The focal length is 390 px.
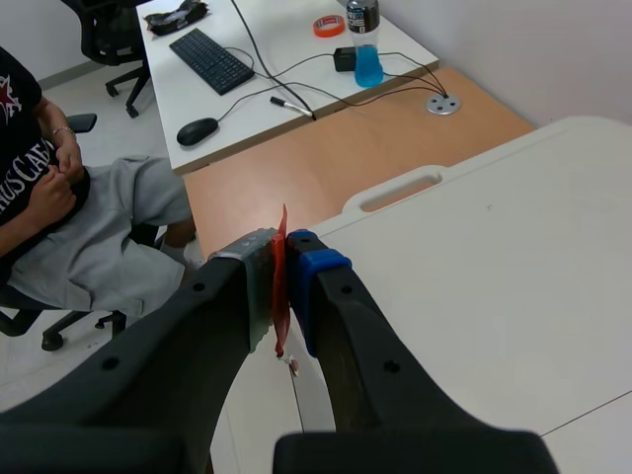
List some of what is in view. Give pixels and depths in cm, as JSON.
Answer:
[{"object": "orange handle", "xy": [279, 281], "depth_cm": 12.3}, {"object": "keyboard", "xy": [212, 59], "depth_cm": 113.8}, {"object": "seated person", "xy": [68, 227], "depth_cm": 105.3}]

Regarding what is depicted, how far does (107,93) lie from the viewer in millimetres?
2707

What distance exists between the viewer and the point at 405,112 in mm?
866

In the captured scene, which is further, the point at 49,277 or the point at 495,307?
the point at 49,277

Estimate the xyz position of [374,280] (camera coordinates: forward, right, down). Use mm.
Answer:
(390, 53, 46)

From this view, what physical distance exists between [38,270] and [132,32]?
1711 mm

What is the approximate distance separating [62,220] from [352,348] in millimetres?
1232

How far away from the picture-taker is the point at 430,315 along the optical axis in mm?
359

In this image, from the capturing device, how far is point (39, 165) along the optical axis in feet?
3.381

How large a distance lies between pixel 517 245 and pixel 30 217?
3.660ft

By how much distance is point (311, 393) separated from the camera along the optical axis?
338 mm

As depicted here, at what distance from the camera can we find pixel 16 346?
1606mm

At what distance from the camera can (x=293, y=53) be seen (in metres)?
1.096

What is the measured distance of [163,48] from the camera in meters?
1.282

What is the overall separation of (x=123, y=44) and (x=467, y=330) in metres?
2.540

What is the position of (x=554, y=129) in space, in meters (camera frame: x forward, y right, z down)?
(0.459, 0.279, -0.126)

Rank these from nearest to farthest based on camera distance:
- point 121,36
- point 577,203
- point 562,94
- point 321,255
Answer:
point 321,255
point 577,203
point 562,94
point 121,36

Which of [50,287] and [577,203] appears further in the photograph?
[50,287]
